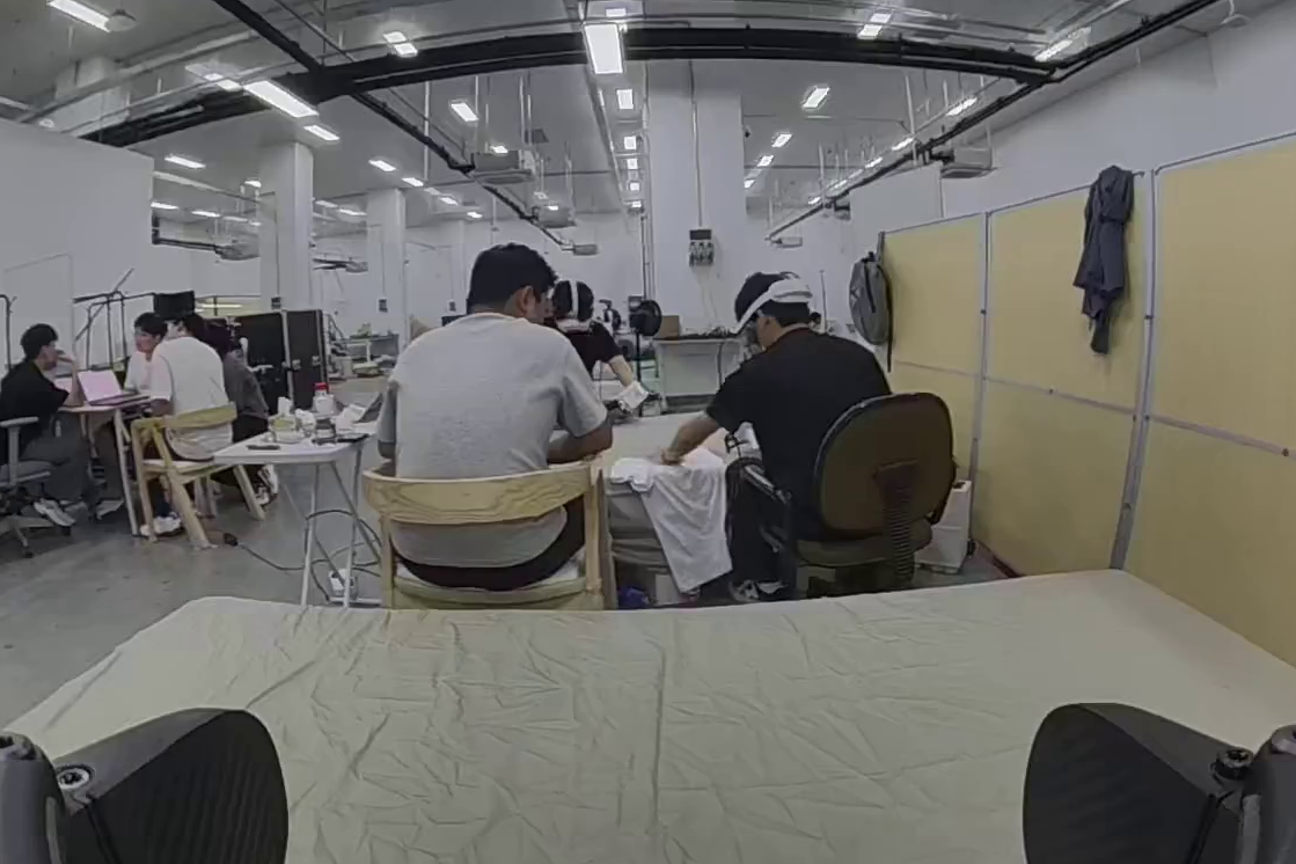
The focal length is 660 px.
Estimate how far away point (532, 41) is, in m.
5.854
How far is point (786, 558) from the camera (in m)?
1.850
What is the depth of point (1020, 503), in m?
2.112
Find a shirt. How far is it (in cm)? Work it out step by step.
Position in the image: (795, 388)
Edge pixels: (761, 463), (876, 360)
Apparent size = sqrt((876 - 761)**2 + (463 - 360)**2) = 154 px
Physical size ~ 43.0 cm
Depth = focal length * physical size / apparent size = 660 * 43.0 / 154 = 184.3 cm
